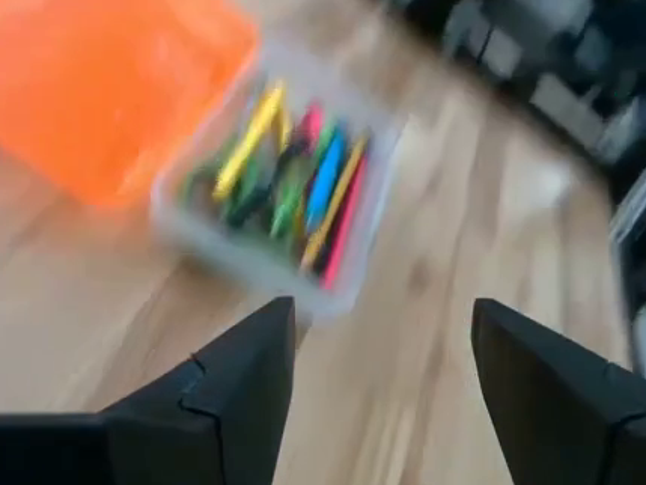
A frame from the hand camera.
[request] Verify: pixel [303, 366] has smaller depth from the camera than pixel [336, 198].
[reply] Yes
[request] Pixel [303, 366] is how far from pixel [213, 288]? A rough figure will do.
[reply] 7 centimetres
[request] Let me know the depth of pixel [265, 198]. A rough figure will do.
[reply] 32 centimetres
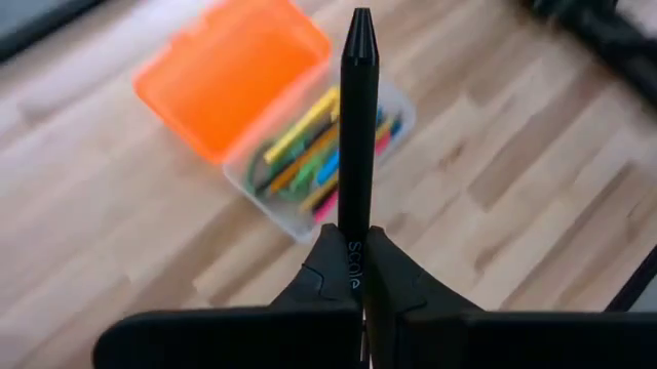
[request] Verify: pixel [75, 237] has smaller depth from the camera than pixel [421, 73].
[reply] Yes
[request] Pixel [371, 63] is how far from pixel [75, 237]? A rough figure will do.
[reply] 43 centimetres
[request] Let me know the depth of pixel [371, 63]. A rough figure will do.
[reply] 8 centimetres
